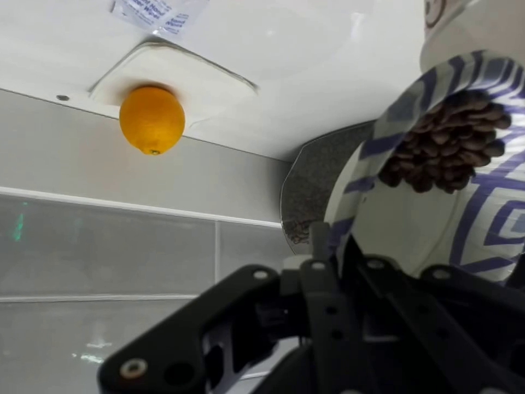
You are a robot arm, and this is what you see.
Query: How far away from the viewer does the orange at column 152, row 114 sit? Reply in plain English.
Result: In camera coordinates, the orange at column 152, row 114 has a depth of 37.9 centimetres.
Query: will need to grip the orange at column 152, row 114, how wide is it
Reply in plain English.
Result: The true width of the orange at column 152, row 114 is 6.2 centimetres.
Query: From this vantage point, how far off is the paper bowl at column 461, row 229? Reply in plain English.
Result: Along the camera's viewing axis, the paper bowl at column 461, row 229 is 18.9 centimetres out.
